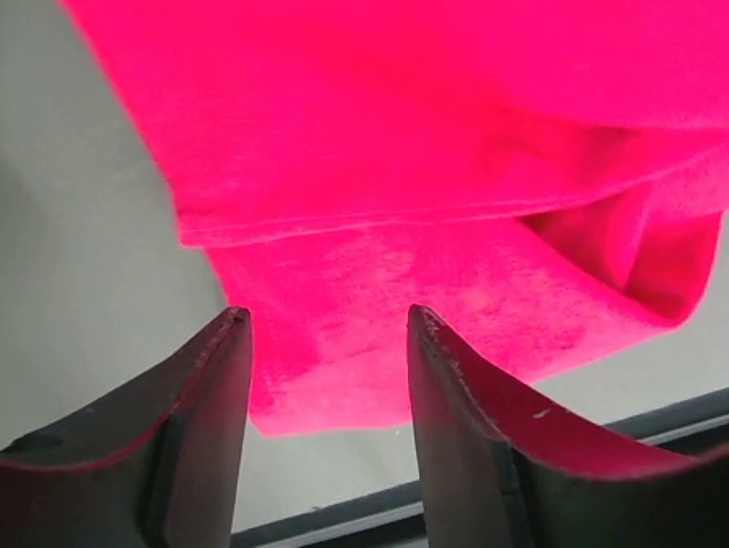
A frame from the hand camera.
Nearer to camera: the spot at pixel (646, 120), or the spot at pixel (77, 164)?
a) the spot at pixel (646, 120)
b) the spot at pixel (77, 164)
a
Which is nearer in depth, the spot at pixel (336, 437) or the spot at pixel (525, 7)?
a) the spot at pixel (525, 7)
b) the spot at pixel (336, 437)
a
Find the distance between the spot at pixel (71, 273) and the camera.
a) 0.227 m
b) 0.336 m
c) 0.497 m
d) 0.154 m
a
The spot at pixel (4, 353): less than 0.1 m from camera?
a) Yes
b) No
b
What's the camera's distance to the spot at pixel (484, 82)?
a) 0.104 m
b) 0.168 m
b
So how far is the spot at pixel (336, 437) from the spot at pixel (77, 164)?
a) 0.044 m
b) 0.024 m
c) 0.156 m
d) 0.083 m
c
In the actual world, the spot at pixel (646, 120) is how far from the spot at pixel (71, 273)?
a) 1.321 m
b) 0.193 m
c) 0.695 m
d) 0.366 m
b
